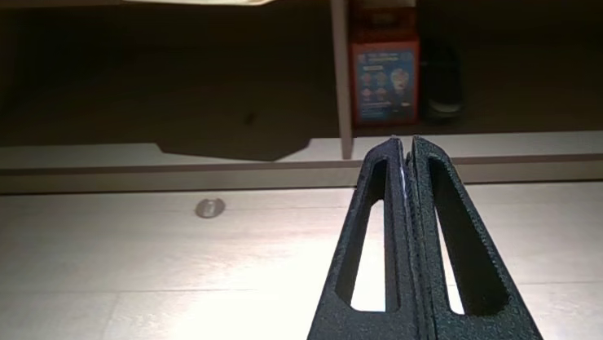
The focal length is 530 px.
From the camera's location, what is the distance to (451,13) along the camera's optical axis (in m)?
1.307

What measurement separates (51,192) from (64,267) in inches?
8.67

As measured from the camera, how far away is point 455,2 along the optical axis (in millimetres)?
1284

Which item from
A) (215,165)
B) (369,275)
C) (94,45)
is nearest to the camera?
(369,275)

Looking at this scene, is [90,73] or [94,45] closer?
[90,73]

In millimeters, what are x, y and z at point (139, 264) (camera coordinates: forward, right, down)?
(996, -292, 172)

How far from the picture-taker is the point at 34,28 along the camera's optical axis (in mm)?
1395

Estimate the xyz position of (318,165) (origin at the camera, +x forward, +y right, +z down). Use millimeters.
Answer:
(1058, 35, -10)

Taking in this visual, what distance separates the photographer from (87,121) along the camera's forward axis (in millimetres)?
1226

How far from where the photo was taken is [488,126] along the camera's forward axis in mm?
1070

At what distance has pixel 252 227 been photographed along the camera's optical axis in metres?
1.032

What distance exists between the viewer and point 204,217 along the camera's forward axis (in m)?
1.069

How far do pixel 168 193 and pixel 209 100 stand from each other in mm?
243

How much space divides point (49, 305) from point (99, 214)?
211mm

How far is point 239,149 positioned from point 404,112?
34.7 centimetres

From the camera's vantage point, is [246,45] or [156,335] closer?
[156,335]

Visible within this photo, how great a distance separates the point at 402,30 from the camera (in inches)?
40.19

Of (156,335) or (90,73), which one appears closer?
(156,335)

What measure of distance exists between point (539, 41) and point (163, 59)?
3.144 ft

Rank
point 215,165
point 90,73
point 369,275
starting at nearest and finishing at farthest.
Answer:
1. point 369,275
2. point 215,165
3. point 90,73

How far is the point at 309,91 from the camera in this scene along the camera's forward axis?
4.023 feet

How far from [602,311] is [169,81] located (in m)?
1.053

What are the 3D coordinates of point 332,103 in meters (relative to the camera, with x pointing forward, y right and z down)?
(1.186, 0.071, -0.150)
